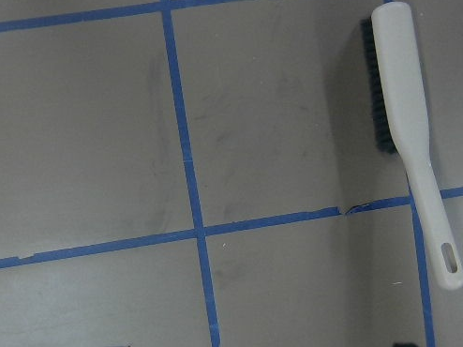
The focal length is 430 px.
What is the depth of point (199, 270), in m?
0.469
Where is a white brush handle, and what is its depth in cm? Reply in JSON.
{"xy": [401, 78], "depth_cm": 42.3}
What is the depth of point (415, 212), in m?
0.483
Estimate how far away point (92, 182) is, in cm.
45.6
